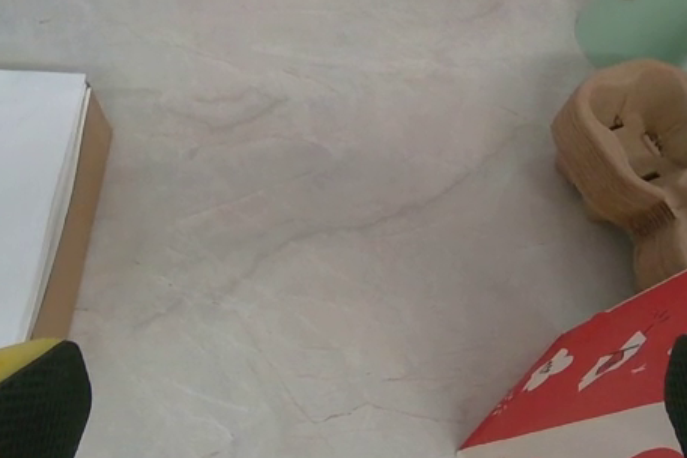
To push the brown cardboard cup carrier at x=659, y=152 off the nearer of the photo's left and right edges, which side of it do I poke, left or right? left
Which half of the picture would contain the part of the bag at x=599, y=394, left or right, after a flip that keeps the top and bottom edges where they are? left
Of two statements, 'the bag at x=599, y=394 is left of the centre' and 'the bag at x=599, y=394 is right of the centre', which is true, the first or the second? the second
